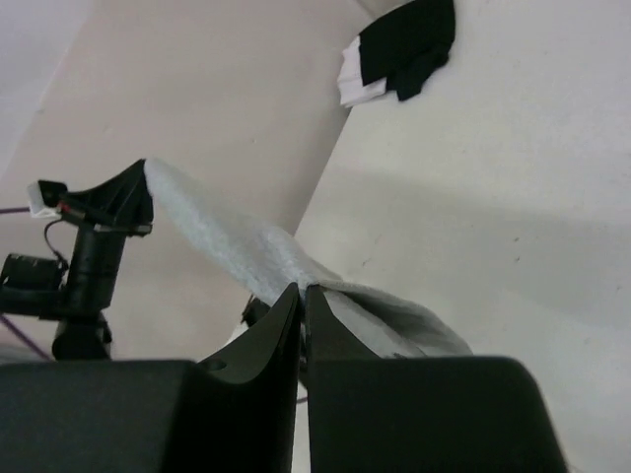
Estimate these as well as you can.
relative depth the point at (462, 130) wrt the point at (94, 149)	-9.8 cm
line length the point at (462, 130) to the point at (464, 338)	33.7 cm
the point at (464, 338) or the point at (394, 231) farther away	The point at (394, 231)
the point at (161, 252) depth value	82.6 cm
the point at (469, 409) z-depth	3.1 cm
